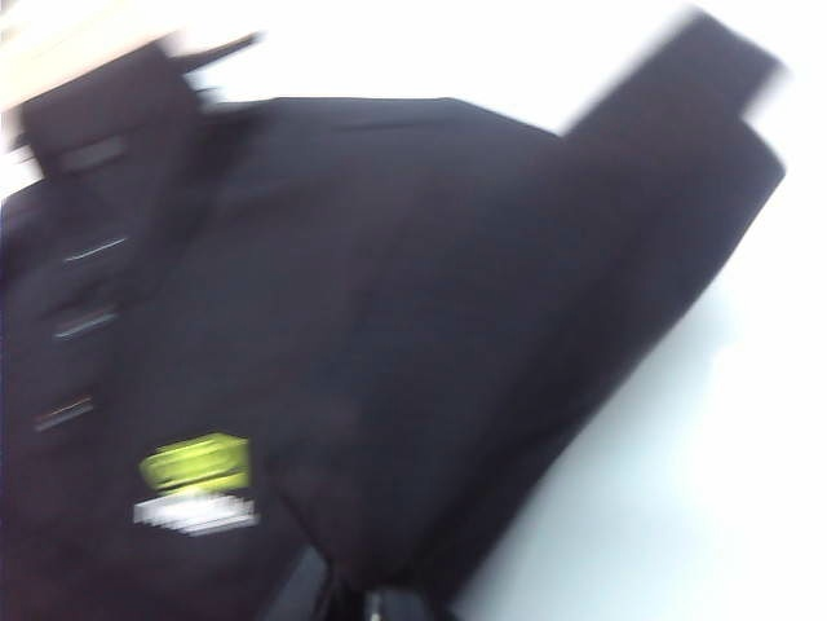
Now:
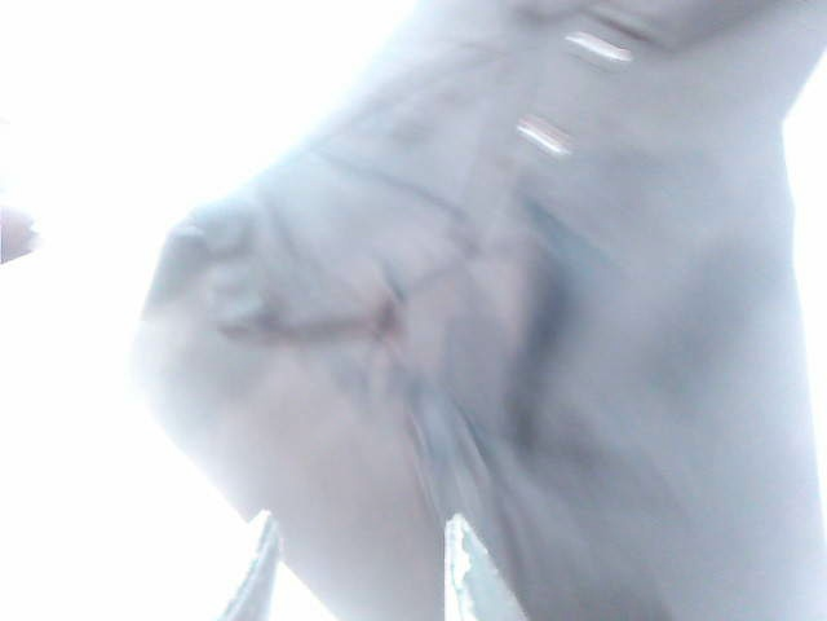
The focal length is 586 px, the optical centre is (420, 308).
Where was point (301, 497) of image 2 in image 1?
out of view
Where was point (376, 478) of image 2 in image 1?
out of view
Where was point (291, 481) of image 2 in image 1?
out of view
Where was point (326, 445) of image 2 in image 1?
out of view
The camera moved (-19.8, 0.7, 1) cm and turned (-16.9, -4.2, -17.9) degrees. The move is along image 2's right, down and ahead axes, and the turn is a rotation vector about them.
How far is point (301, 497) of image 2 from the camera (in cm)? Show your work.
Same point in image 1: out of view, so can't triangulate
Estimated depth ≈ 33.9 cm
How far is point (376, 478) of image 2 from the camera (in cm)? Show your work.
Same point in image 1: out of view, so can't triangulate
Estimated depth ≈ 31.2 cm
